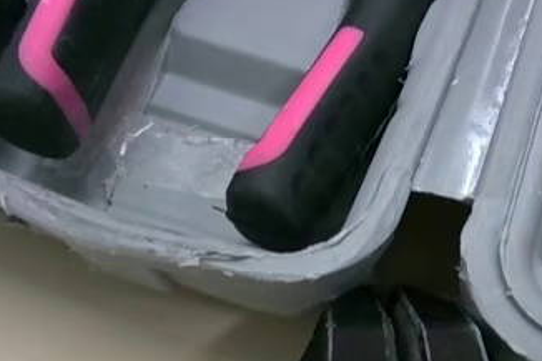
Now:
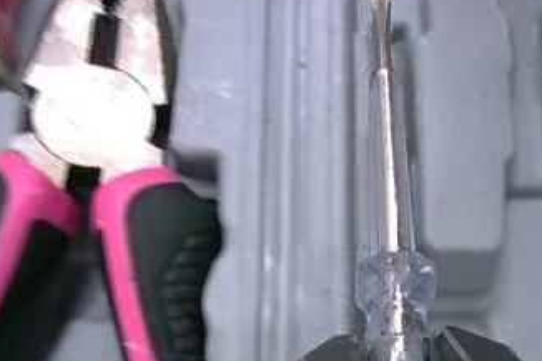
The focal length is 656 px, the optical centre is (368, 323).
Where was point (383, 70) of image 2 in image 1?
out of view
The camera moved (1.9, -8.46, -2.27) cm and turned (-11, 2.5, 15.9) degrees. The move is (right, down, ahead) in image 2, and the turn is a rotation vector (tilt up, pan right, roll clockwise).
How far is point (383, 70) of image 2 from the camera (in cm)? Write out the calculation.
In image 1: out of view, so can't triangulate
Estimated depth ≈ 12.4 cm
